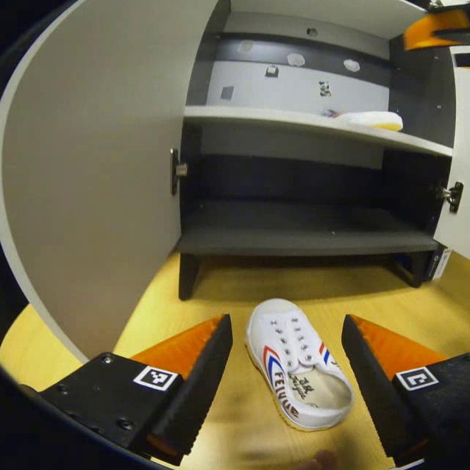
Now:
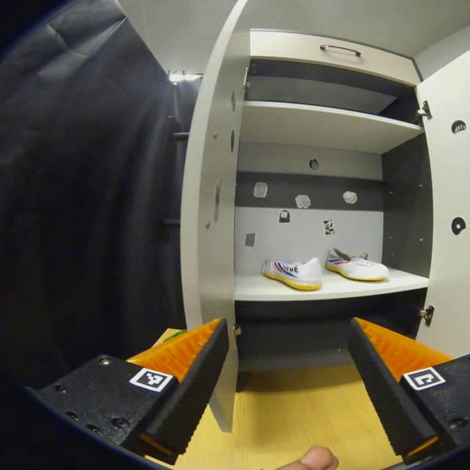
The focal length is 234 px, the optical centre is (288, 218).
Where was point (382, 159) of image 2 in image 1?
[389, 44]
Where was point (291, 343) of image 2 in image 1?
[266, 219]
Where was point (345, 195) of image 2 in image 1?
[346, 62]
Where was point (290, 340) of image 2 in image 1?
[266, 216]
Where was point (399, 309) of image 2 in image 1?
[408, 196]
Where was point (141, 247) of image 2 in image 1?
hidden
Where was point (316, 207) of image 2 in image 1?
[311, 68]
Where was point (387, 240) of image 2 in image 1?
hidden
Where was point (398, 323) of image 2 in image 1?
[405, 216]
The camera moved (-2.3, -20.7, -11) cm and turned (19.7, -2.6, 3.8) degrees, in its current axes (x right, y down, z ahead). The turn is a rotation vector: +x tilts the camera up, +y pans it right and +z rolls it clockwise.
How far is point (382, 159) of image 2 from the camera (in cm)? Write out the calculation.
In image 1: (389, 44)
Lens distortion: too large to triangulate
Estimated depth ~ 74.8 cm
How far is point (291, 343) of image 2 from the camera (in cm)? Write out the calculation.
In image 1: (266, 219)
Lens distortion: too large to triangulate
Estimated depth ~ 50.8 cm
